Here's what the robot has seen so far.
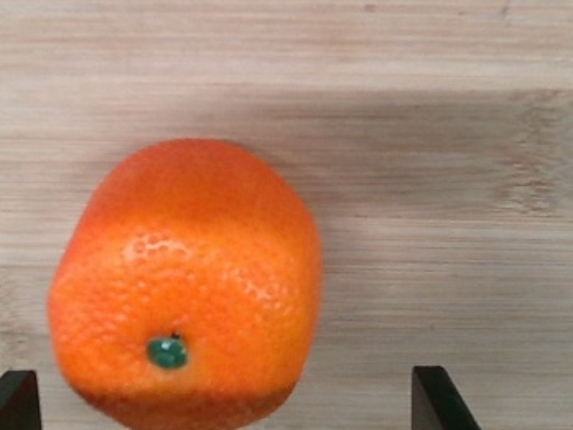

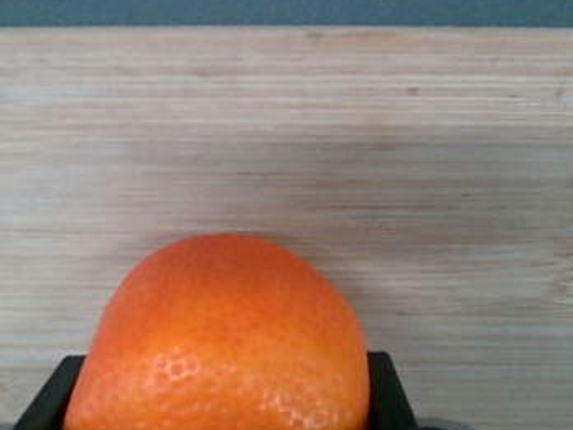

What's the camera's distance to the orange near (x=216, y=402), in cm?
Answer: 11.9 cm
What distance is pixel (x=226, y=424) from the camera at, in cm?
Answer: 11.8 cm
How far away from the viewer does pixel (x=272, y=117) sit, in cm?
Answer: 15.6 cm
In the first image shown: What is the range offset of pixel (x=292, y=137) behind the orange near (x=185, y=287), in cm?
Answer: 4.4 cm
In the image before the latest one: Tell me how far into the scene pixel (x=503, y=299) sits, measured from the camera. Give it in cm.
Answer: 19.8 cm
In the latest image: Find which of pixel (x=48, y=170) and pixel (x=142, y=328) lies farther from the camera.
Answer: pixel (x=48, y=170)
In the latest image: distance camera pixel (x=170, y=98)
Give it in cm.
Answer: 15.5 cm
